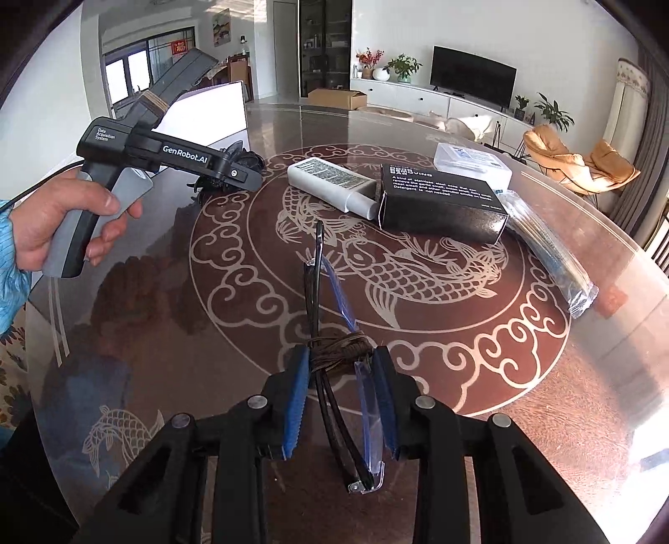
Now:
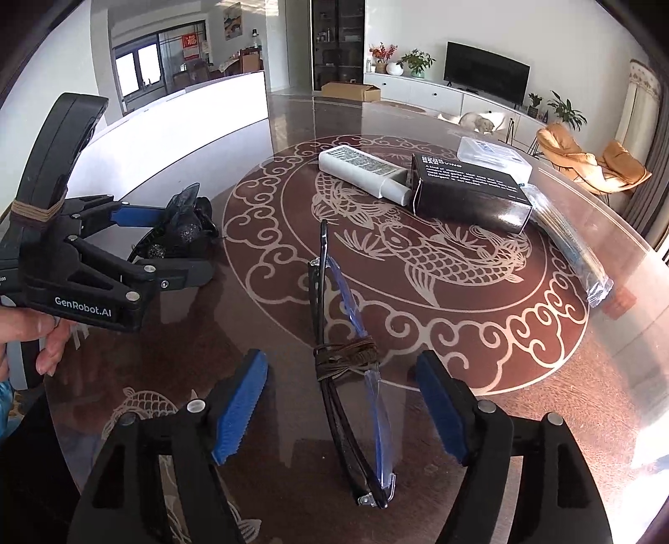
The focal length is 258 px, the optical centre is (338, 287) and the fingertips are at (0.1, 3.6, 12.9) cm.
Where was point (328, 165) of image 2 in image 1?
[296, 179]
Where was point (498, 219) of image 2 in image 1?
[470, 230]
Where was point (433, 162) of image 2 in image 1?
[401, 172]
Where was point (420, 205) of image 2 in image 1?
[385, 219]
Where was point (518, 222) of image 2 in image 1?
[492, 232]
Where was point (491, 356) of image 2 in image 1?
[455, 379]
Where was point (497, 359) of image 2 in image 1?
[461, 382]
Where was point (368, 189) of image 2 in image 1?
[335, 203]
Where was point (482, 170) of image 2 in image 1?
[455, 178]
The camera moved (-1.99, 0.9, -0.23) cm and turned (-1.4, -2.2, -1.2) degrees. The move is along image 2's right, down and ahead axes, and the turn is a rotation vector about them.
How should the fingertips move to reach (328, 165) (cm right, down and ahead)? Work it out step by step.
In image 1: (296, 179)
Lens distortion: too large to triangulate
Depth by eye ≈ 23.3 cm
Right of the camera ≈ -1.0 cm
Down from the camera ≈ -12.0 cm
Offset = (right, down, depth) − fingertips = (-1.0, -12.0, 23.3) − (0.1, 3.6, 12.9) = (-1.1, -15.6, 10.4) cm
Between the fingers? no
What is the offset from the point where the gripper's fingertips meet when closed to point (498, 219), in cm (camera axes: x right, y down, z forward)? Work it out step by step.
In image 1: (470, 230)
Lens distortion: too large to triangulate
Depth by eye ≈ 18.1 cm
Right of the camera ≈ 13.5 cm
Down from the camera ≈ -5.7 cm
Offset = (right, down, depth) − fingertips = (13.5, -5.7, 18.1) − (0.1, 3.6, 12.9) = (13.4, -9.3, 5.2) cm
Between the fingers? no
